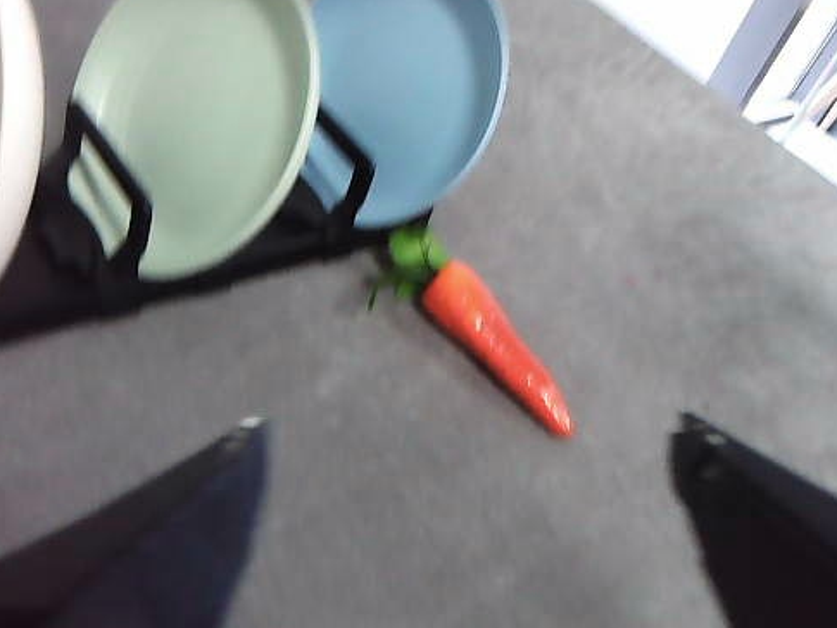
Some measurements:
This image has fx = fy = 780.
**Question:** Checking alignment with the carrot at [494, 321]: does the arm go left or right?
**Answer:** Confirmed: right.

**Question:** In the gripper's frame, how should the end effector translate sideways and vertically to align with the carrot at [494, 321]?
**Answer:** It's 0.5 inches right and 5.4 inches down.

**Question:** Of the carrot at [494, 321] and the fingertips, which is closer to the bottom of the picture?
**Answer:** The fingertips are nearer the bottom of the picture than the carrot at [494, 321].

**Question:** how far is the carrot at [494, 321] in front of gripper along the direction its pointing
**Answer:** Roughly 14.7 inches.

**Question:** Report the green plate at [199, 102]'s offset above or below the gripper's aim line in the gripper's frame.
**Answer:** The green plate at [199, 102] is 0.2 inches up.

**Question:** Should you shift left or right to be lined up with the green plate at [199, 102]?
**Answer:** Should be left.

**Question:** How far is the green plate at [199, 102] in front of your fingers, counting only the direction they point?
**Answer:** 15.4 inches or so.

